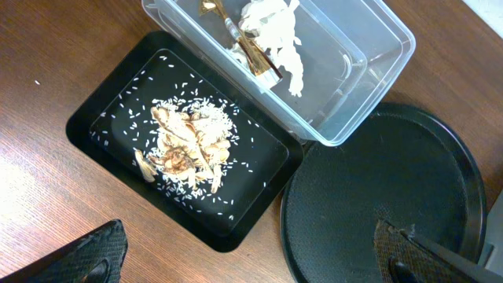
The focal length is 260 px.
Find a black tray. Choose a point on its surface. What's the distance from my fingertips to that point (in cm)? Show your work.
Where the fingertips would meet: pixel (249, 232), depth ≈ 9.5 cm
Black tray: pixel (218, 216), depth ≈ 37.7 cm
Forward = object depth - fingertip depth = 37.7 - 9.5 = 28.2 cm
Right of the fingertips ≈ -4.9 cm
Down from the fingertips ≈ 7.6 cm
Straight-line distance = √(forward² + right² + down²) = √(28.2² + (-4.9)² + 7.6²) = 29.6 cm
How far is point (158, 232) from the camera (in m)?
0.36
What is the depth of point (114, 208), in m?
0.35
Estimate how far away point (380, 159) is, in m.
0.42
